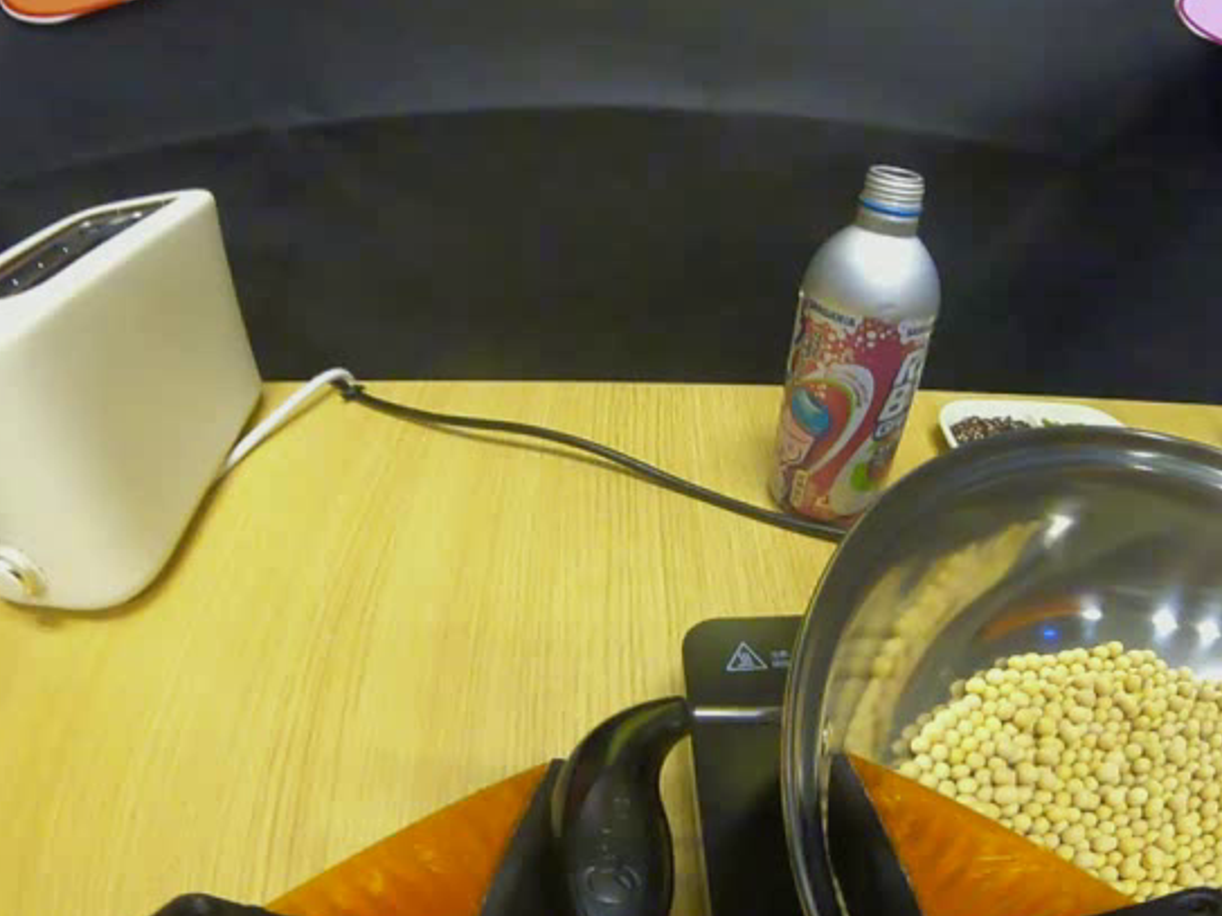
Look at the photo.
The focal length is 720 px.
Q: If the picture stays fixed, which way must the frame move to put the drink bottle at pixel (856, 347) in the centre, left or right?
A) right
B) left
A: A
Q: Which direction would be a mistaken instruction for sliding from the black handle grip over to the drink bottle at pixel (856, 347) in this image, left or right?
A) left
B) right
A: A
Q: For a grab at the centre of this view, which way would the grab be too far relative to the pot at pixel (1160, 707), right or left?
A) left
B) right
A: A
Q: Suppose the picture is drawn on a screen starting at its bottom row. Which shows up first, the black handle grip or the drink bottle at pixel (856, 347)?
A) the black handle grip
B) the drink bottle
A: A
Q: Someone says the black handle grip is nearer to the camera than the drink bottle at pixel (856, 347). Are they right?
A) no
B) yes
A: B
